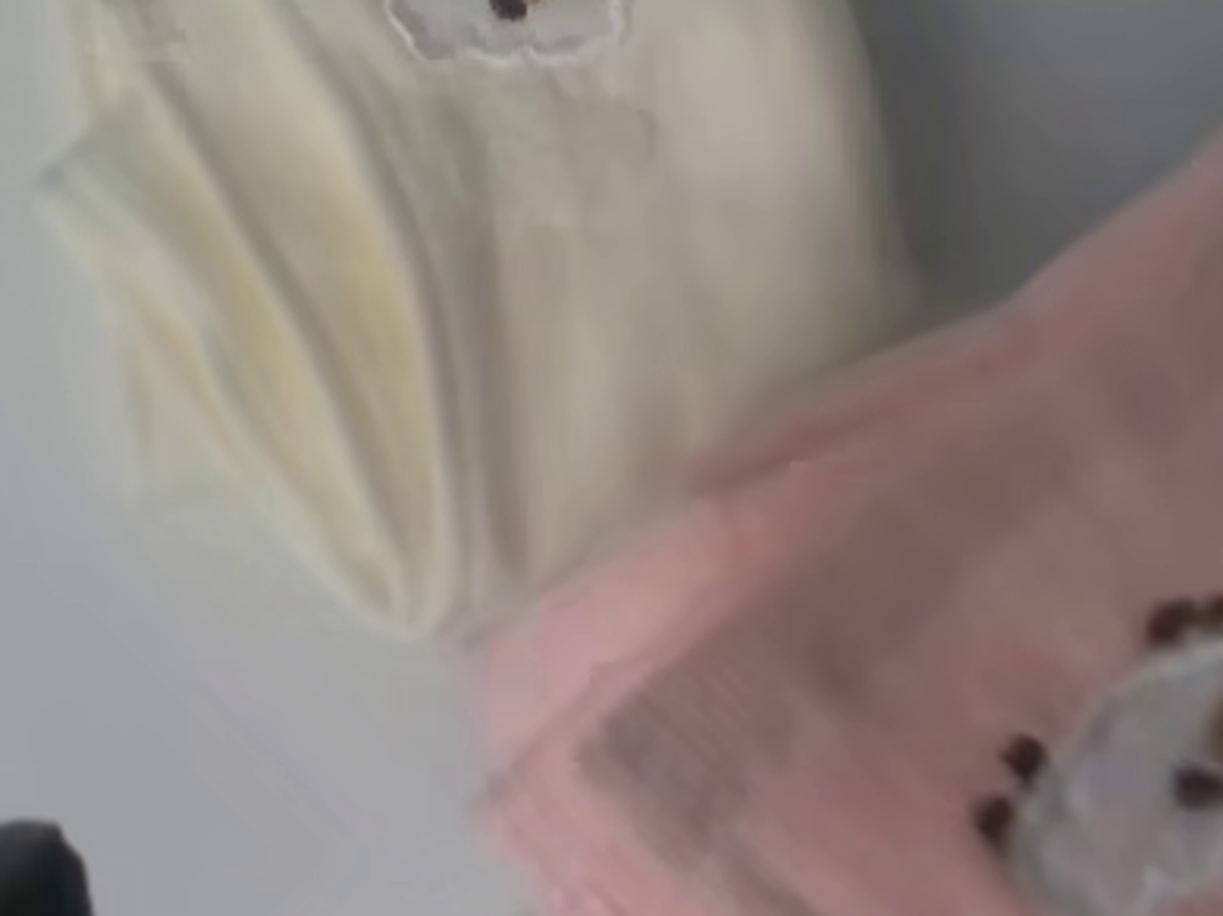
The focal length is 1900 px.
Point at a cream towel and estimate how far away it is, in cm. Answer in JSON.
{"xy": [465, 189], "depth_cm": 31.7}
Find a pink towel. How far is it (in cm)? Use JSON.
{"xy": [1058, 691], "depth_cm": 27.3}
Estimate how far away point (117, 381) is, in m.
0.337
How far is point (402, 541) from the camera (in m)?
0.319
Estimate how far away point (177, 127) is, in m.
0.329
